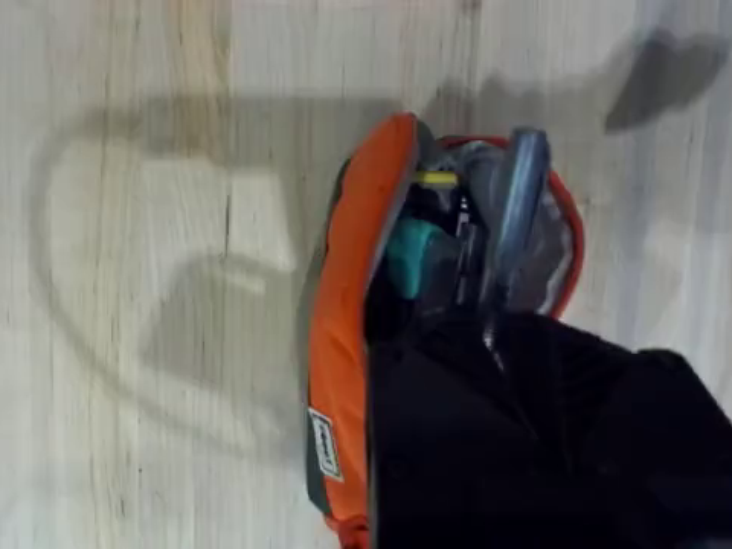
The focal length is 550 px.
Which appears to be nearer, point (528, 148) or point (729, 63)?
point (528, 148)

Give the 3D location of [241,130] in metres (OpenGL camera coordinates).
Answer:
(-0.067, 0.078, -0.300)

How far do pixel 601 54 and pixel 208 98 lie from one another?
0.225 meters

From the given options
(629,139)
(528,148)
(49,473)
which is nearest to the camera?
(528,148)

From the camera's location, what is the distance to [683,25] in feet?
1.081

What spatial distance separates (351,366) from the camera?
0.211m

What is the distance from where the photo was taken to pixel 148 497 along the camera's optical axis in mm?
317

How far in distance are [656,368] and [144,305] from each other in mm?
252

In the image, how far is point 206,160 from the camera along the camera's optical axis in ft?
0.983

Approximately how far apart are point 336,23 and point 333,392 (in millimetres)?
200

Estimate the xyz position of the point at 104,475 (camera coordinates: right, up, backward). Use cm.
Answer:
(-14.8, -11.4, -31.2)

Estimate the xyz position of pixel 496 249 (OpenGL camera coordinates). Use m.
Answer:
(0.043, 0.008, -0.183)

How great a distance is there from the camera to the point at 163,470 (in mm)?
317

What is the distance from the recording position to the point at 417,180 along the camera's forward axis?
11.69 inches

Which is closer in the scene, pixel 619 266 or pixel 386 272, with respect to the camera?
pixel 386 272

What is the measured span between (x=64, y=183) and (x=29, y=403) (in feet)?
0.400

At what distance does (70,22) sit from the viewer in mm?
282

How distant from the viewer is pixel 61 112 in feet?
0.940

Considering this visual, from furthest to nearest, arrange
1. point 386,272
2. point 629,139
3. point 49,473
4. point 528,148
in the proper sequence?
point 629,139, point 49,473, point 386,272, point 528,148

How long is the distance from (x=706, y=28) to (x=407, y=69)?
182 millimetres

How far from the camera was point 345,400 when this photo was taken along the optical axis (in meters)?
0.215

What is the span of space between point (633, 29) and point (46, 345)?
0.376 metres

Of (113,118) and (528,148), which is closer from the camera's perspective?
(528,148)
